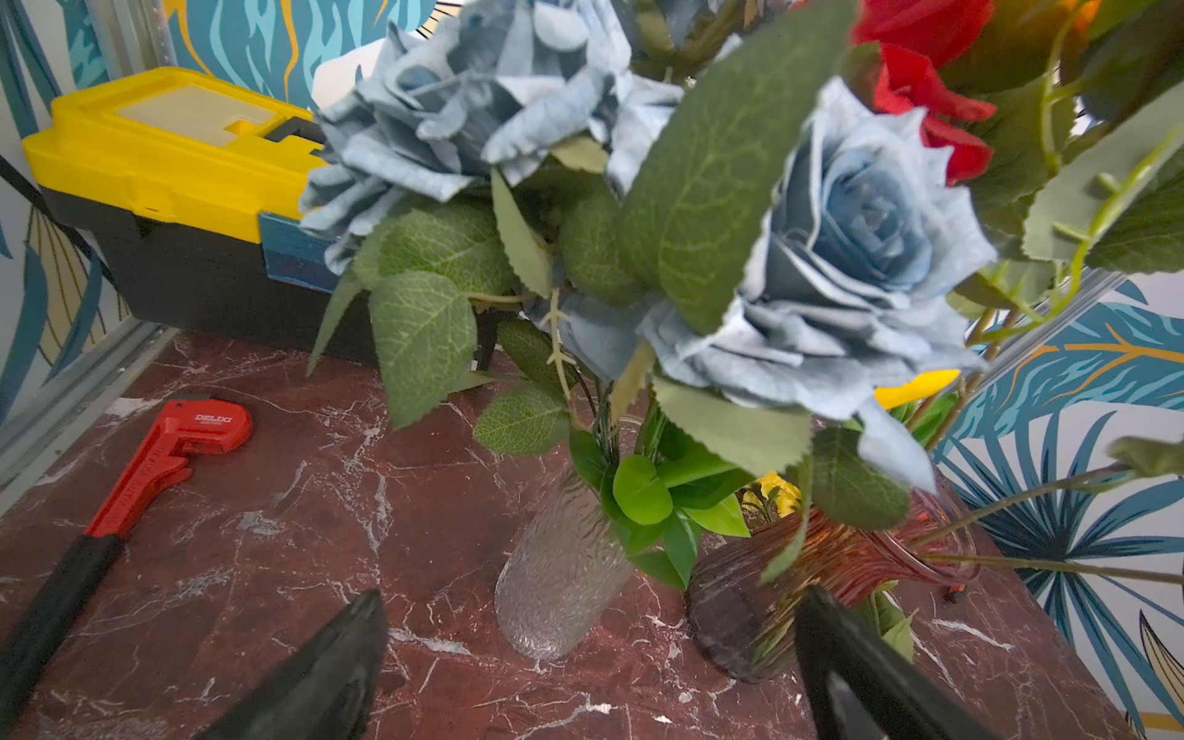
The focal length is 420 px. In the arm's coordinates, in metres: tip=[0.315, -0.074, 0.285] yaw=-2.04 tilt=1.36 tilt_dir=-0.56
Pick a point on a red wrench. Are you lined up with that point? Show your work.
Red wrench: pixel (167, 449)
Where the gripper would land, going straight down: (591, 602)
Gap right in the picture ≈ -0.242 m
Gap up in the picture ≈ 0.167 m
Picture right, in the arm's axes = (cos(yaw), sin(yaw)) = (cos(-2.04), sin(-2.04)) = (-0.452, -0.892)
Picture up, in the arm's axes = (-sin(yaw), cos(yaw)) = (0.892, -0.452)
Move = gap right × picture right + gap up × picture up = -0.242 × (-0.452, -0.892) + 0.167 × (0.892, -0.452) = (0.258, 0.140) m
Goal = tip + move = (0.315, -0.074) + (0.258, 0.140) = (0.573, 0.066) m
Length of the move = √(0.258² + 0.140²) = 0.294 m
Lined up (within 0.02 m)? 0.294 ≥ 0.02, so no
